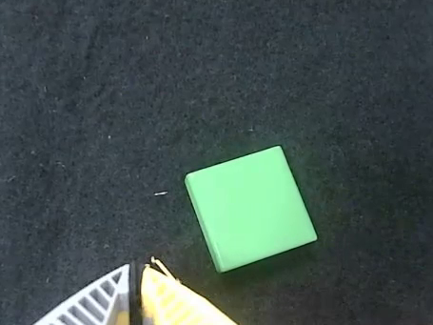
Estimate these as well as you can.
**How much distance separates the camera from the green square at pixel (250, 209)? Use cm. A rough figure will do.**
roughly 14 cm

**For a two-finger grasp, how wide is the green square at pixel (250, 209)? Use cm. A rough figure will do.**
roughly 4 cm

